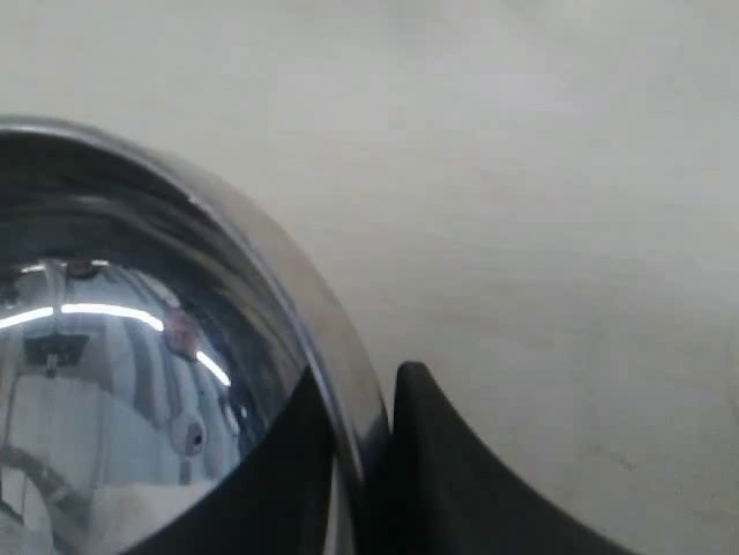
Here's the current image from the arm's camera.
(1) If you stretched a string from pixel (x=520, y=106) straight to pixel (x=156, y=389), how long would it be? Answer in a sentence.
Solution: The actual distance between pixel (x=520, y=106) and pixel (x=156, y=389) is close to 12.8 centimetres.
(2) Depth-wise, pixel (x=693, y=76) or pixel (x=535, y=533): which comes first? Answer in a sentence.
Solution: Of pixel (x=693, y=76) and pixel (x=535, y=533), nearest the camera position is pixel (x=535, y=533).
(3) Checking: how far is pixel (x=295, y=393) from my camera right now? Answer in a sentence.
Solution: In camera coordinates, pixel (x=295, y=393) has a depth of 10.1 centimetres.
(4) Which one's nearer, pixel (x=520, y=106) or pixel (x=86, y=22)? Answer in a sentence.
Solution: Depth-wise, of pixel (x=520, y=106) and pixel (x=86, y=22), the nearer is pixel (x=520, y=106).
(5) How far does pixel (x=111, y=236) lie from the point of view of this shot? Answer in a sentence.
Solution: Pixel (x=111, y=236) appears at a camera distance of 16.3 centimetres.
